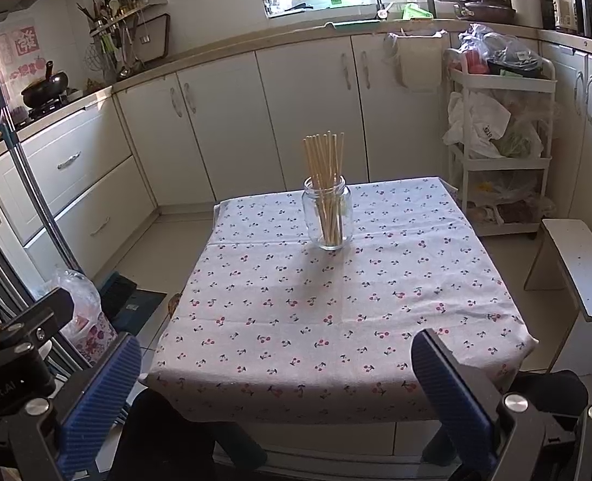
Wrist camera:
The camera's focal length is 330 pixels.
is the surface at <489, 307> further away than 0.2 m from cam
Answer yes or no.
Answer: Yes
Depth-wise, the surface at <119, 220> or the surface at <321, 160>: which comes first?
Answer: surface at <321, 160>
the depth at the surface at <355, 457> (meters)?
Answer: 0.638
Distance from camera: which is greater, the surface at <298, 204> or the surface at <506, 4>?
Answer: surface at <506, 4>
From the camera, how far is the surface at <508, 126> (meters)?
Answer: 0.879
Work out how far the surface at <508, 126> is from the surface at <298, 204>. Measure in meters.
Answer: 0.760
